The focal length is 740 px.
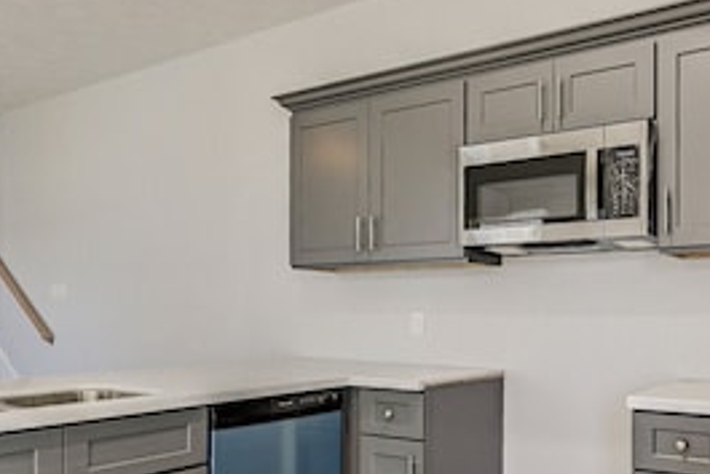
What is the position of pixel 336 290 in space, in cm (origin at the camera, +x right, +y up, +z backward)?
(-8, -29, -382)

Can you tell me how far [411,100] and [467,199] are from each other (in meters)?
0.53

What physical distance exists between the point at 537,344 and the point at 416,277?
70 centimetres

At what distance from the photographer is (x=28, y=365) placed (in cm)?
573

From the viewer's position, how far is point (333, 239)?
338cm

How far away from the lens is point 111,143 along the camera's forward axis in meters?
5.22

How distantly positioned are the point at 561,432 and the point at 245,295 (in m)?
2.03

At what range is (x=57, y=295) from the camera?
555 centimetres

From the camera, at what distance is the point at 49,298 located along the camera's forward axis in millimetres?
5615

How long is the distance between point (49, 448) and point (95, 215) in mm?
3500

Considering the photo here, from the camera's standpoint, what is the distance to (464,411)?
2.91 m

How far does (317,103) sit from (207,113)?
1.30 meters

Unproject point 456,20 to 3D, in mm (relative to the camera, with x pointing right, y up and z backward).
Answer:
(491, 987, -3464)

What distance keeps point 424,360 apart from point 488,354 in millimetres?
352

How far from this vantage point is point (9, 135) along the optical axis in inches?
239

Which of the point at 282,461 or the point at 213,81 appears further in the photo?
the point at 213,81

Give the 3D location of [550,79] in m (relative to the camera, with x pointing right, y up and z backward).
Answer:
(0.74, 0.58, -2.72)

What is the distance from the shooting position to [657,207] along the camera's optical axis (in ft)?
7.93

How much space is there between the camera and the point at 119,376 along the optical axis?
2811 millimetres

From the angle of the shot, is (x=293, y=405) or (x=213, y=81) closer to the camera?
(x=293, y=405)

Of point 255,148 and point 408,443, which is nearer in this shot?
point 408,443
